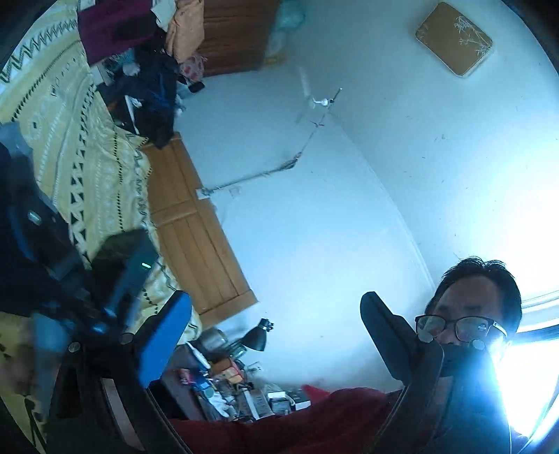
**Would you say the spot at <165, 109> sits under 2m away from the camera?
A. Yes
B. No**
A.

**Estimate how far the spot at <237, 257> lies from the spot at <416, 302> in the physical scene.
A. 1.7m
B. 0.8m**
A.

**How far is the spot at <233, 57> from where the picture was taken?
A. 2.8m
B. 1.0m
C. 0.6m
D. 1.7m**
D.

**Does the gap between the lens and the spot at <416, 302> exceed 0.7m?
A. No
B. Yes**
B.

